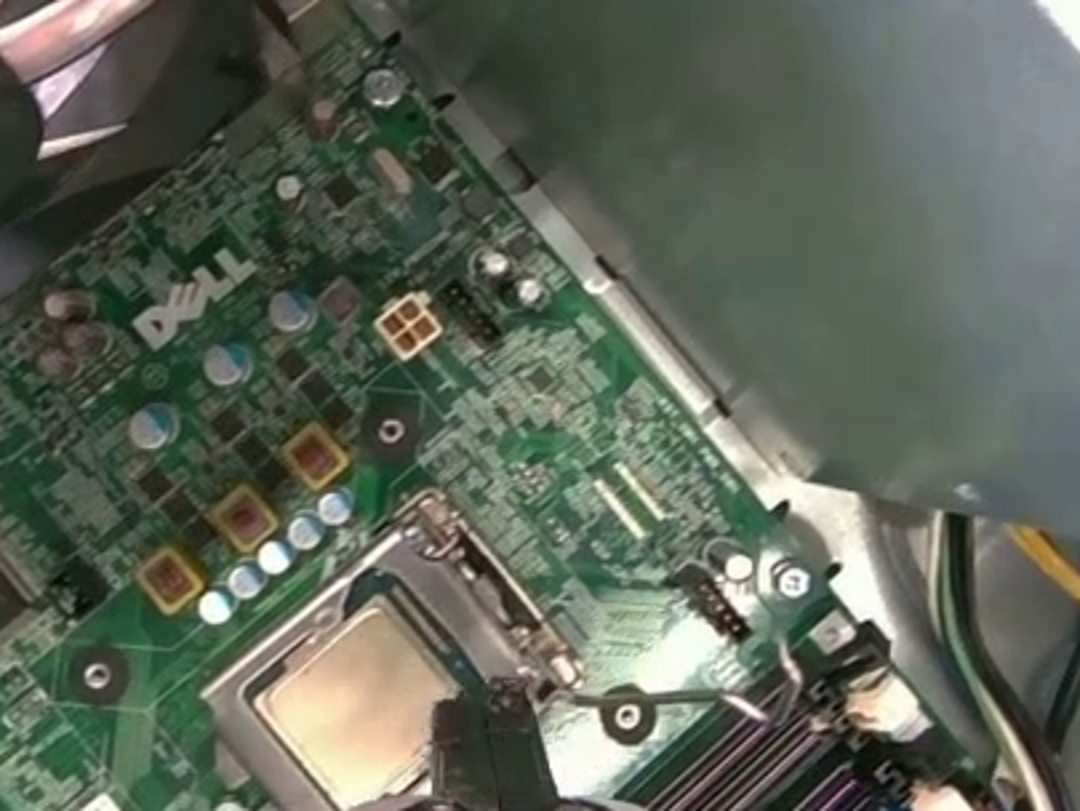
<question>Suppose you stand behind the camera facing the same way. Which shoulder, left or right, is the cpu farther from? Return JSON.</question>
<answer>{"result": "right"}</answer>
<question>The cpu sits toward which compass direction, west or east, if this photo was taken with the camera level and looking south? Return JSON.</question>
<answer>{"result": "east"}</answer>
